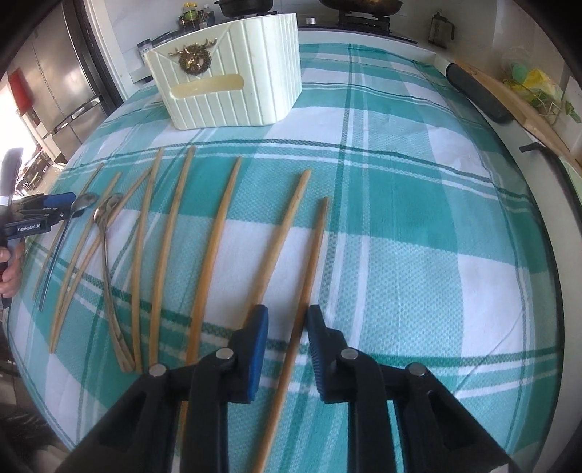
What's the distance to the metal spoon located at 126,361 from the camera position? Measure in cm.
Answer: approx. 11.3 centimetres
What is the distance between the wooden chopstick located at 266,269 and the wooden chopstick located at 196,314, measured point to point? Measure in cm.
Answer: approx. 5.3 centimetres
